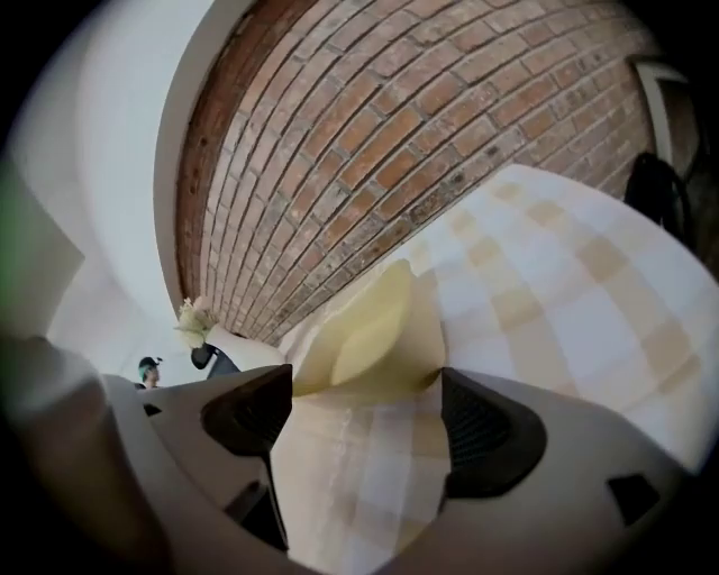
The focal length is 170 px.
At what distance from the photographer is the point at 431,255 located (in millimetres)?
219

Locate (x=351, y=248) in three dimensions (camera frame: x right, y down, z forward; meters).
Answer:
(-0.029, -0.115, 0.505)

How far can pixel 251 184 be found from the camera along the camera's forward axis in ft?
1.340

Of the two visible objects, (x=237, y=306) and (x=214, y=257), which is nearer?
(x=214, y=257)

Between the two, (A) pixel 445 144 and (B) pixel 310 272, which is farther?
(B) pixel 310 272

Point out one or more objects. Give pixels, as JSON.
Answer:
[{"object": "container", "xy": [365, 332]}]

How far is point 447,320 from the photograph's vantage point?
14.2 cm

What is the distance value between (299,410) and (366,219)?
1.469 feet

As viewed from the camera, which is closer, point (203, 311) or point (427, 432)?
point (427, 432)

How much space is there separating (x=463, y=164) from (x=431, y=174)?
0.079m

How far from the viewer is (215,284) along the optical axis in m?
0.767

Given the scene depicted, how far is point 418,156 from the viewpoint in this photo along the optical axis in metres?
0.317

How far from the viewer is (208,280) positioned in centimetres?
75.4

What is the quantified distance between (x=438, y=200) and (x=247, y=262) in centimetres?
70.4

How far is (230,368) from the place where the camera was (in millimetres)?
1057

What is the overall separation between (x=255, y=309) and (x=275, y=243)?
1.608 feet

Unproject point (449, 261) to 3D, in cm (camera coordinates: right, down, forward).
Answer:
(10.5, -3.0, 18.5)

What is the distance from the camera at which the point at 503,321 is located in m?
0.100
